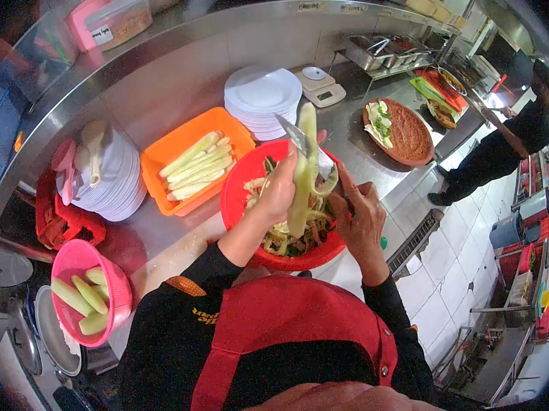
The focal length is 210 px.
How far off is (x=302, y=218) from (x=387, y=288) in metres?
0.211

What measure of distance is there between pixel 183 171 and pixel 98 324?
497mm

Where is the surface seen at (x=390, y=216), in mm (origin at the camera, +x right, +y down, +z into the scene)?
(932, 87, 1517)

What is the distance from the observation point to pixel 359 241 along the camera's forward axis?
0.290 m

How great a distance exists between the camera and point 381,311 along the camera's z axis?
311 mm

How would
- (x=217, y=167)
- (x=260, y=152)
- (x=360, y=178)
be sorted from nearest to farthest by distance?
(x=260, y=152)
(x=217, y=167)
(x=360, y=178)

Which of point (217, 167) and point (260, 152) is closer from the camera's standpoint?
point (260, 152)

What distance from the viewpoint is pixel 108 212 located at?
1.472 feet

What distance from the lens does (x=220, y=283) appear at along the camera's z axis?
0.328 meters

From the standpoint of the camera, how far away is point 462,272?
4.425 feet

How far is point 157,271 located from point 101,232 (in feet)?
0.820

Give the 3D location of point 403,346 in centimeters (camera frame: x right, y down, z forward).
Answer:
(22.6, 24.7, 25.8)

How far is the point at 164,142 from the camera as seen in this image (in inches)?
21.73

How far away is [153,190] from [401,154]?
800mm

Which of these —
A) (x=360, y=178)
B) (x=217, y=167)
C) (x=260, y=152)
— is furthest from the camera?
(x=360, y=178)

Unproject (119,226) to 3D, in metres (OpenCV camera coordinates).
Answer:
(-0.493, 0.066, 0.540)

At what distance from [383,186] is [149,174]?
2.380ft

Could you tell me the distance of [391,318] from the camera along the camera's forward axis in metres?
0.304

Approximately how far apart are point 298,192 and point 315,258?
0.808ft

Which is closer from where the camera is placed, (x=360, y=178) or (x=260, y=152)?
(x=260, y=152)

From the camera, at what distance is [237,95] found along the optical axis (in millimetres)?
543

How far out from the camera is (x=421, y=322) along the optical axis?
1.177 m
